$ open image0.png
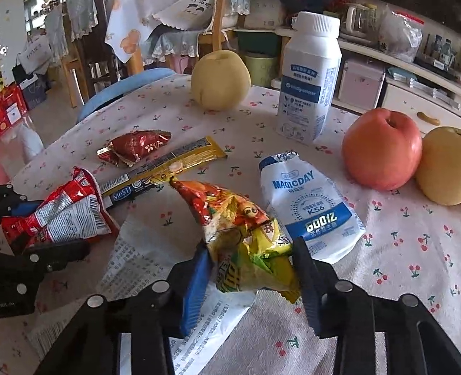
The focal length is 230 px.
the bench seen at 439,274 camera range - 0.112 m
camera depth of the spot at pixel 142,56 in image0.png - 1.174 m
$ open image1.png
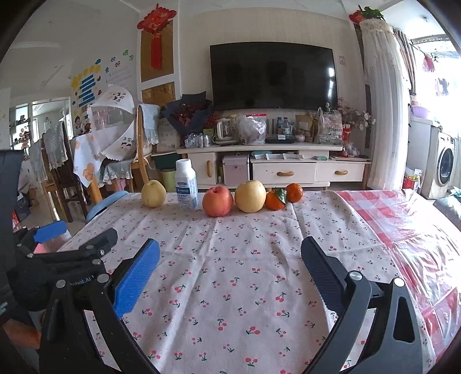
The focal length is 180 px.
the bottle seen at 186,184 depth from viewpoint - 0.443 m
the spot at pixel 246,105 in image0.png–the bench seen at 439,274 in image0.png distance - 0.297 m
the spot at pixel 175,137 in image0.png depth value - 0.248 m
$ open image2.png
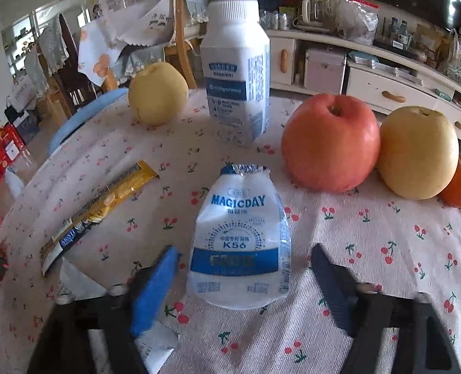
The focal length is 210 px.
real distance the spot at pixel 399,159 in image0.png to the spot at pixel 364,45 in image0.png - 1.120 m
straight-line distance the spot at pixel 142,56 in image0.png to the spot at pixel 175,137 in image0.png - 1.296 m
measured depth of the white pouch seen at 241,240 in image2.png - 0.112 m
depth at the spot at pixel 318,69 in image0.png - 0.171 m
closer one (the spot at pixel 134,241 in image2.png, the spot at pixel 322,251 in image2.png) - the spot at pixel 322,251 in image2.png
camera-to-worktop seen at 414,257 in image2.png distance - 0.101 m
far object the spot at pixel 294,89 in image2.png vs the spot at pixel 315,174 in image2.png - the spot at pixel 294,89 in image2.png
